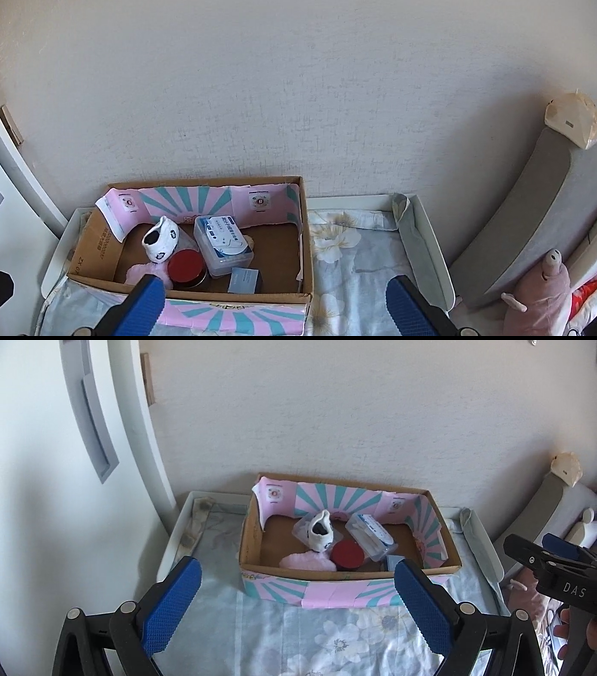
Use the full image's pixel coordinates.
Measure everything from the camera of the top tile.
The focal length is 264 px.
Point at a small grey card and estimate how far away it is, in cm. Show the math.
Pixel: (244, 281)
Opposite edges: (229, 279), (257, 283)
Size in the image = sqrt((257 - 229)^2 + (283 - 279)^2) = 28 px
True size: about 3.8 cm
Depth = focal length * true size / size in the image = 264 * 3.8 / 28 = 35.8 cm
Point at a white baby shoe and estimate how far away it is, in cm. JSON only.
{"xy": [162, 239], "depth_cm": 35.0}
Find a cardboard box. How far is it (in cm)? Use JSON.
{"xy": [97, 249], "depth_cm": 34.7}
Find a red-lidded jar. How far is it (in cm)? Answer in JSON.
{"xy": [186, 267], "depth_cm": 34.6}
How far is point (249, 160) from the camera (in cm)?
35.7
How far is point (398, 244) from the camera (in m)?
0.394
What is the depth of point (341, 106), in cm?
29.0
